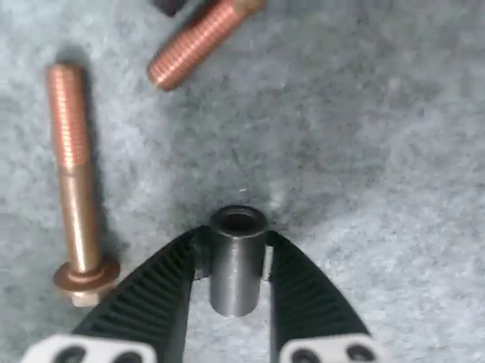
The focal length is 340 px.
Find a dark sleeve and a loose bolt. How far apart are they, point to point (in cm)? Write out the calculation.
Dark sleeve: at (239, 276), depth ≈ 10.3 cm
Loose bolt: at (74, 174), depth ≈ 9.7 cm
Offset in the image plane ≈ 5.6 cm
Depth offset = 10.3 - 9.7 = 0.6 cm
Distance = √(offset in the image plane² + depth offset²) = √(5.6² + 0.6²) = 5.6 cm
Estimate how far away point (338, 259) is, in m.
0.126
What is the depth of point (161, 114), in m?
0.099
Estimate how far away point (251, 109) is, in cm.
9.9
